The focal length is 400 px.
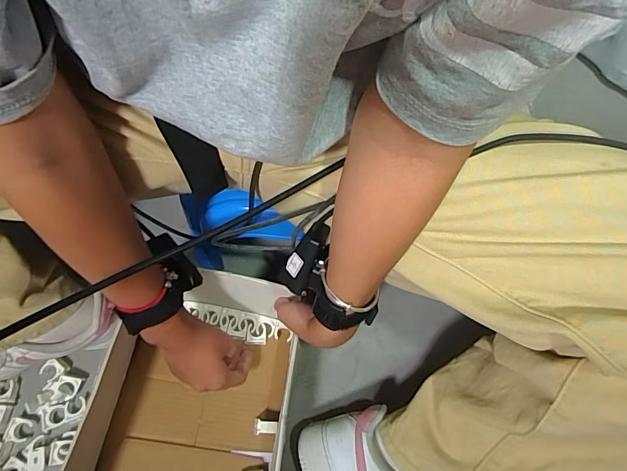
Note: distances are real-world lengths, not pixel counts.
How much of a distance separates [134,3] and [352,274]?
0.22m

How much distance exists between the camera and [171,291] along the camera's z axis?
1.270ft

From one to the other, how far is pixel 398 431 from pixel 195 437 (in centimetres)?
26.0

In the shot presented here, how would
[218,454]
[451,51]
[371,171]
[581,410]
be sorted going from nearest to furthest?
[451,51]
[371,171]
[581,410]
[218,454]

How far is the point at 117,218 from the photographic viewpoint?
0.31m

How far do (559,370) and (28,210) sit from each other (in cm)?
39.6

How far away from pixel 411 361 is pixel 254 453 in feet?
0.79

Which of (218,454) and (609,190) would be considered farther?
(218,454)

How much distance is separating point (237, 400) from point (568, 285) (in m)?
0.42

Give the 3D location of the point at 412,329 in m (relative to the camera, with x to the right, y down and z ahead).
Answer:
(0.144, 0.137, 0.583)

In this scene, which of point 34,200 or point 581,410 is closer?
point 34,200

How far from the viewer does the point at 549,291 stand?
0.29 m

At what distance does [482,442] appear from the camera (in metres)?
0.37

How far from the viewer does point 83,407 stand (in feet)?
1.69

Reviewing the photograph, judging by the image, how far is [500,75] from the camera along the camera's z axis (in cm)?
17.0

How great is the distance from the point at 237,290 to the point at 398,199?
1.019ft

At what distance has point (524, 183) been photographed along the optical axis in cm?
28.3

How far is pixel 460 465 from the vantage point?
1.254 feet

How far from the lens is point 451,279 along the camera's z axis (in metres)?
0.32

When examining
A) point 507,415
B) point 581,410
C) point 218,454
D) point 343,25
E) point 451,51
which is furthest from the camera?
point 218,454

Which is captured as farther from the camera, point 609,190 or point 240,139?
point 609,190

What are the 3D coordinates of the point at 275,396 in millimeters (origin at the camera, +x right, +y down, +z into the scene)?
(-50, 213, 530)

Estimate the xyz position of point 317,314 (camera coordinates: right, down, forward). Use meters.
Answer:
(0.004, 0.071, 0.359)
